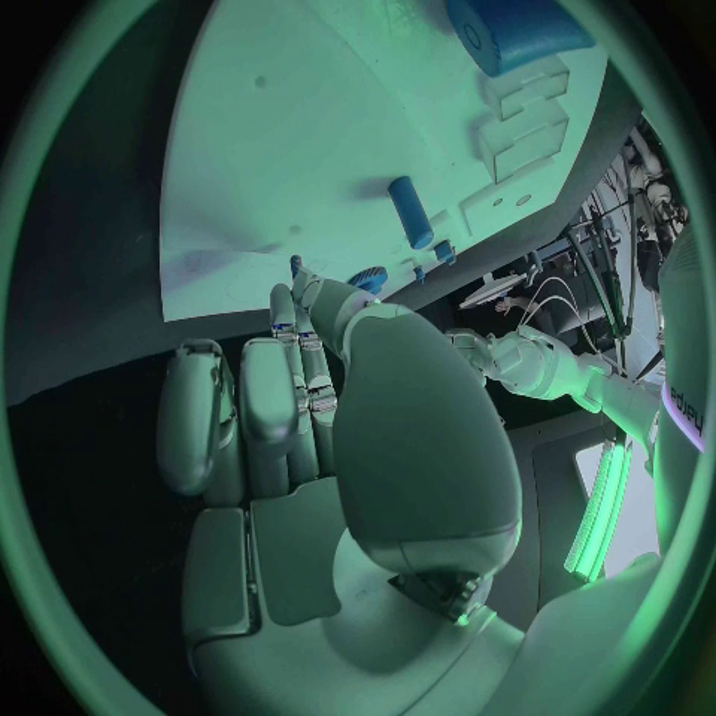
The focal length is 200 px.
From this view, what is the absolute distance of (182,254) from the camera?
0.101m

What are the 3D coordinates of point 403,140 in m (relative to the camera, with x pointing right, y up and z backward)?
(0.031, 0.105, -0.092)

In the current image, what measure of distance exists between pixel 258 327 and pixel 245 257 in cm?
16.8

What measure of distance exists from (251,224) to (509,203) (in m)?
0.270

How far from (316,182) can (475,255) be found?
0.403 meters

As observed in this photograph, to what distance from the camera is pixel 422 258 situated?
28.3 cm

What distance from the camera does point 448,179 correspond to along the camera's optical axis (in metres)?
0.132

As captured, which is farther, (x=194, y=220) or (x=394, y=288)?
(x=394, y=288)

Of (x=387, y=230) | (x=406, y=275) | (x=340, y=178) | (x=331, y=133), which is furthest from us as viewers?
(x=406, y=275)

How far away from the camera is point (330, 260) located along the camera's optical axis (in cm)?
20.0

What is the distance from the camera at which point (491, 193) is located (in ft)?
0.481

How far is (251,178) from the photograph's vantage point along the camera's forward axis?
0.273ft

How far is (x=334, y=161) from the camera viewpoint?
3.74 inches

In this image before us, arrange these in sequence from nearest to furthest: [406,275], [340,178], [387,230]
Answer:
[340,178] → [387,230] → [406,275]

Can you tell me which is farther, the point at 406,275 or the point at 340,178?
the point at 406,275

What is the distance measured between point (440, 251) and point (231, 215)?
0.236 meters

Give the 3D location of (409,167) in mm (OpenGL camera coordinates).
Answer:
(40, 107, -114)

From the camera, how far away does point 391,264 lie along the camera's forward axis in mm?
266

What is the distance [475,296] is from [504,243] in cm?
141.4

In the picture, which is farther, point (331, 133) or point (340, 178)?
point (340, 178)

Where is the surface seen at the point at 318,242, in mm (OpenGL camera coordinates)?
(-30, 81, -163)

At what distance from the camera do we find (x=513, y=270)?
1263 millimetres

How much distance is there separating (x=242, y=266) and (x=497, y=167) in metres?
0.208
